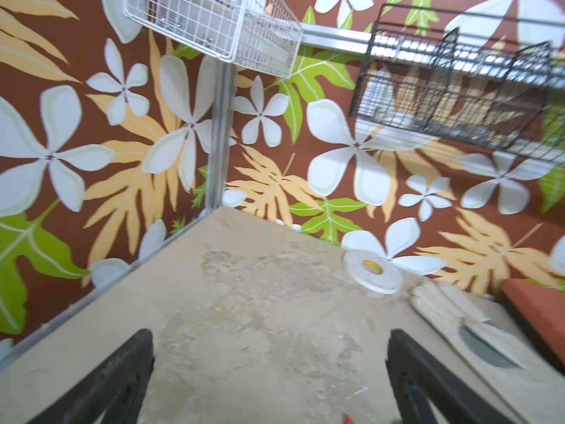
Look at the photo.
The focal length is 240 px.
Question: Tell me if the surface at (484,363) is farther away than the surface at (307,383).
A: Yes
B: No
Answer: A

Question: how far away is the surface at (249,73) from the camera in this shot
A: 792 mm
B: 531 mm
C: 356 mm
Answer: B

Question: The surface at (113,221) from the surface at (307,383), distance?
A: 1835 mm
B: 1061 mm
C: 355 mm
D: 613 mm
Answer: C

